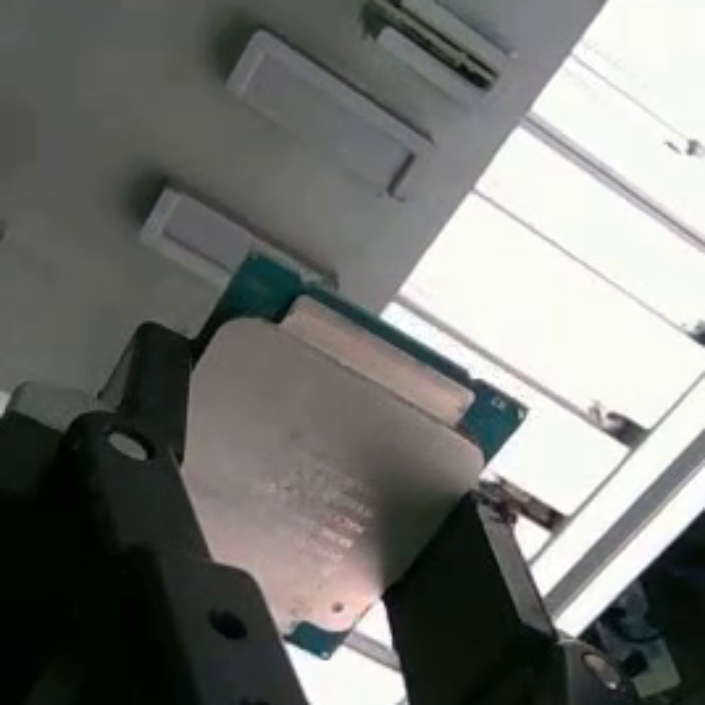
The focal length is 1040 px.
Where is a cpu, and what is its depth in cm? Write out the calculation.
Position in the image: (327, 474)
Endpoints: (192, 366), (427, 540)
Size in pixels = √((427 - 192)² + (540 - 366)²) = 292 px
Real size ≈ 4.3 cm
Distance from the camera = focal length · real size / size in pixels = 1040 · 4.3 / 292 = 15.3 cm
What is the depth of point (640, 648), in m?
1.349
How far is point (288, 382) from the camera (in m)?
0.138
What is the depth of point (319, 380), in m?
0.137
